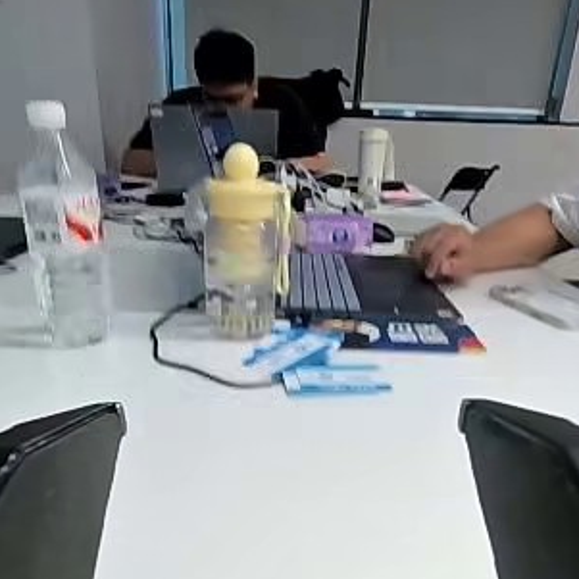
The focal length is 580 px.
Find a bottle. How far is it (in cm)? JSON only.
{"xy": [64, 229], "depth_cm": 56.1}
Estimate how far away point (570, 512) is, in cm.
6.7
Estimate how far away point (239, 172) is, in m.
0.610
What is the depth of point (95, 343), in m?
0.625
